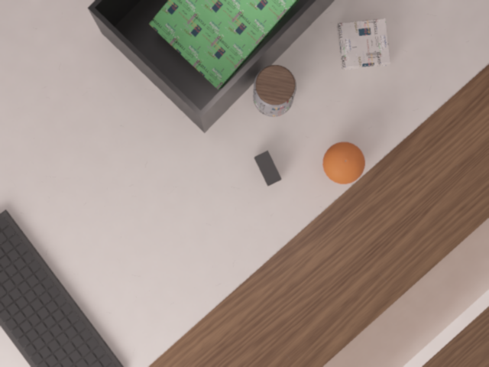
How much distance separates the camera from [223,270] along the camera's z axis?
231.6cm

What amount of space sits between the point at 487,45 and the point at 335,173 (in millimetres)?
372

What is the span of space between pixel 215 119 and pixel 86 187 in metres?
0.262

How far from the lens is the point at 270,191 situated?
2327 mm

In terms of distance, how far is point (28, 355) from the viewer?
228.7cm

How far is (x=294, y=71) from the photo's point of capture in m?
2.343

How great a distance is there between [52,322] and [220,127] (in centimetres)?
45.7

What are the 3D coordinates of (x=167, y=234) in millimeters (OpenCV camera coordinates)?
(-137, 91, 2321)

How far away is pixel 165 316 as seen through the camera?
230.9cm

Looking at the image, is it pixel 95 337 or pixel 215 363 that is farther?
pixel 215 363

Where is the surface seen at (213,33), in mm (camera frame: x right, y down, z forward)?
(-53, -259, 2244)

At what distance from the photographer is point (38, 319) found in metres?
2.292

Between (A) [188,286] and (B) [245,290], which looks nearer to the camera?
(A) [188,286]

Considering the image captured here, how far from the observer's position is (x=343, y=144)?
227.6 cm

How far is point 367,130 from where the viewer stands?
7.663 ft

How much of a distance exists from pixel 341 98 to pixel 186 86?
279 millimetres
